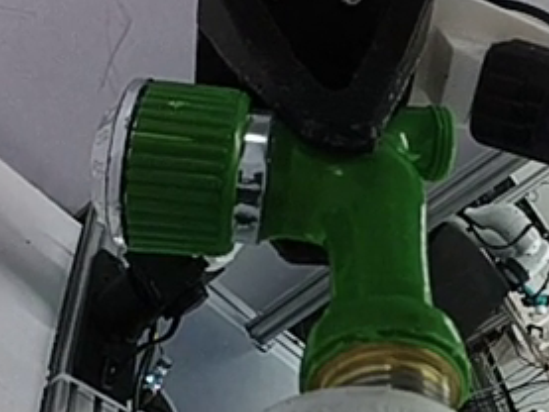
What's the distance from my viewpoint to the point at (401, 171)?
a. 264mm
b. 71mm
c. 137mm
-> c
What depth would a depth sensor at the camera report for the point at (92, 288)?
a. 1483mm
b. 6468mm
c. 3097mm
d. 710mm
-> d
what is distance of the point at (333, 119) to the camera
a. 135mm
b. 96mm
-> a
Please estimate how far the point at (284, 331) lies from the point at (333, 119).
a. 2012mm
b. 443mm
c. 208mm
d. 945mm
-> d
What distance is the point at (254, 411) from the camera at?
a. 837mm
b. 187mm
c. 396mm
d. 89mm
-> a
